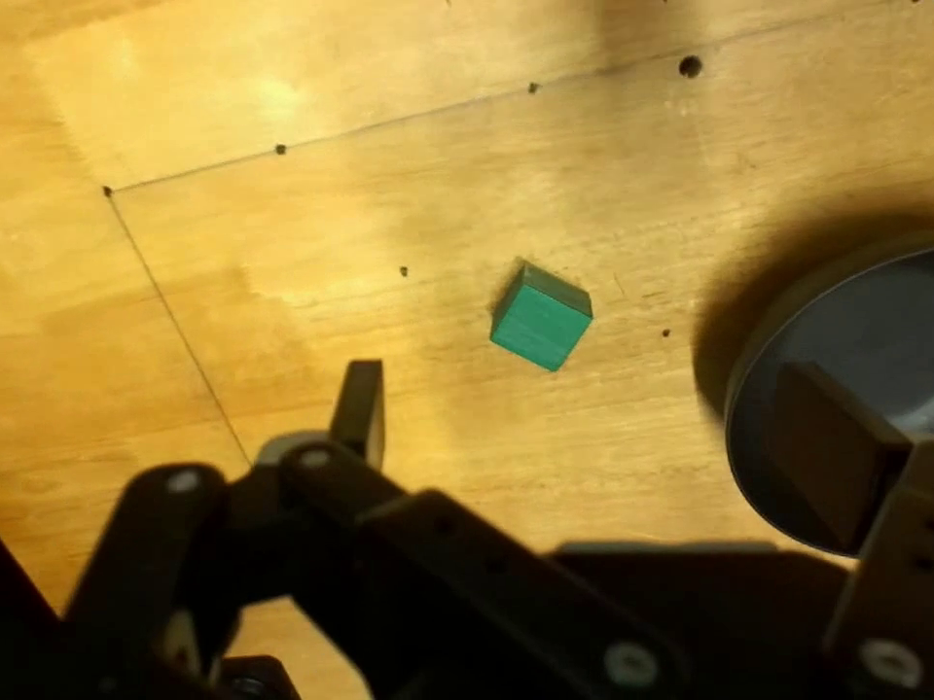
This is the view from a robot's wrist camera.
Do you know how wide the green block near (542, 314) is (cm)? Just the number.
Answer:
4.7
